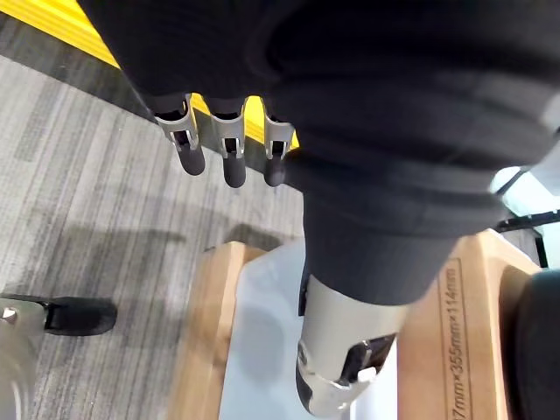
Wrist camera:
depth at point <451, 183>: 0.061 metres
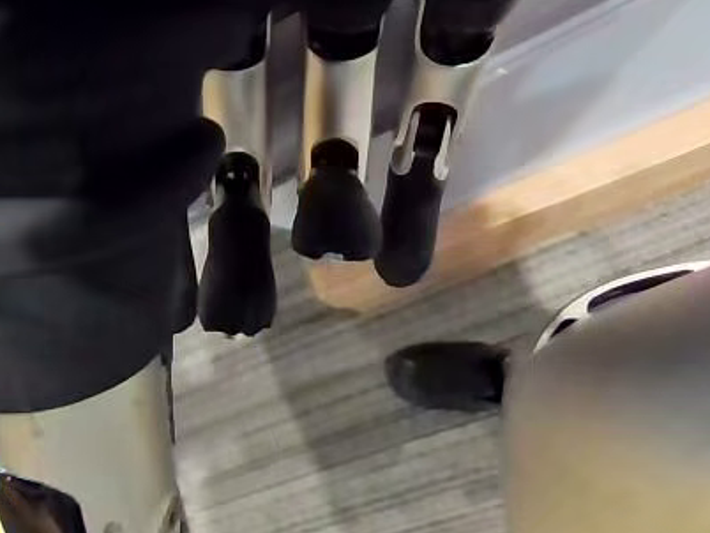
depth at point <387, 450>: 0.618 metres
